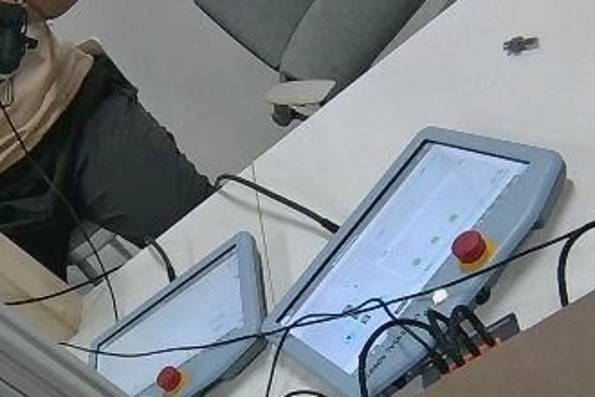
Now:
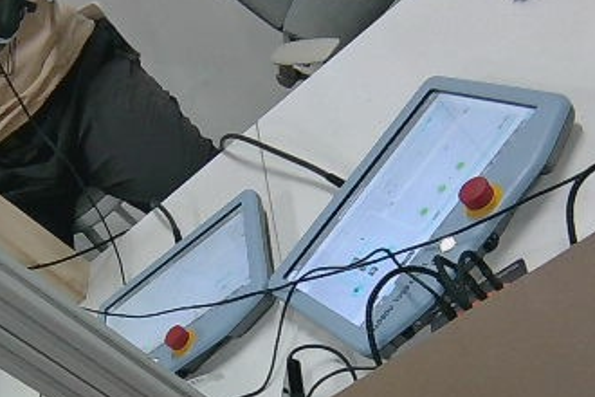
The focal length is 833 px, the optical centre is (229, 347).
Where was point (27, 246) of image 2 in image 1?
[20, 279]
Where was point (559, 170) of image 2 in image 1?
[551, 226]
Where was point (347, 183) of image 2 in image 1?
[341, 229]
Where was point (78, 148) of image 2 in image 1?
[74, 182]
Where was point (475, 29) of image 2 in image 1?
[469, 81]
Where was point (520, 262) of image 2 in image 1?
[511, 317]
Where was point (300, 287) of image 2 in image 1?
[293, 333]
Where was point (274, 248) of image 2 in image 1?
[268, 291]
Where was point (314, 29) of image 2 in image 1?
[311, 70]
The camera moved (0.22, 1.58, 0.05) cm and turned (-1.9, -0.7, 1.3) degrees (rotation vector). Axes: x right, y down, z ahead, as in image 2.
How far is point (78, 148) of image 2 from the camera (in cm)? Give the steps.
Match in image 1: (74, 182)
Lens distortion: small
With the camera's turn undone = (74, 182) rotated by (1.9, 0.7, -1.3) degrees = (79, 157)
Parallax in y = 157 - 148 = 9 px, too small to triangulate
Depth ≈ 155.3 cm
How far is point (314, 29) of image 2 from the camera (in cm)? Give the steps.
Match in image 1: (311, 70)
Lens distortion: small
With the camera's turn undone = (311, 70) rotated by (1.9, 0.7, -1.3) degrees = (316, 37)
Parallax in y = 37 - 29 = 8 px, too small to triangulate
Depth ≈ 166.6 cm
